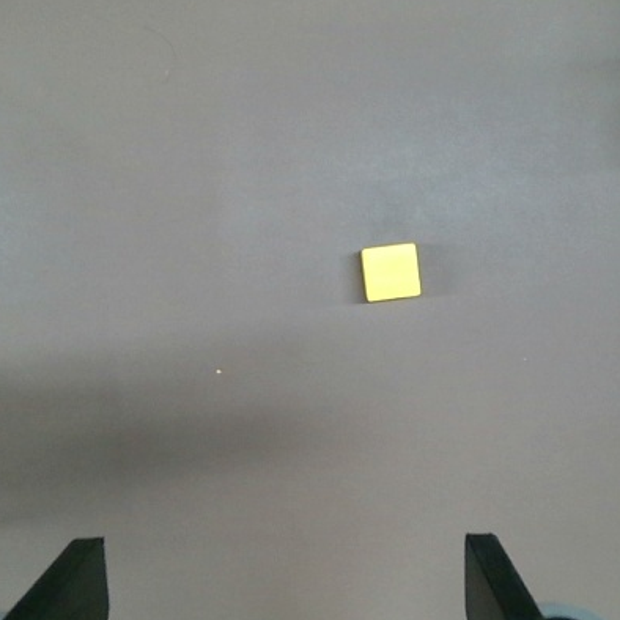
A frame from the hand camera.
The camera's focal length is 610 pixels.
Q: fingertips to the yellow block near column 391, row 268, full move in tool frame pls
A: 75 millimetres to the right, then 65 millimetres up, then 419 millimetres forward
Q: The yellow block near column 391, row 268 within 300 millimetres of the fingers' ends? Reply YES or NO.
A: NO
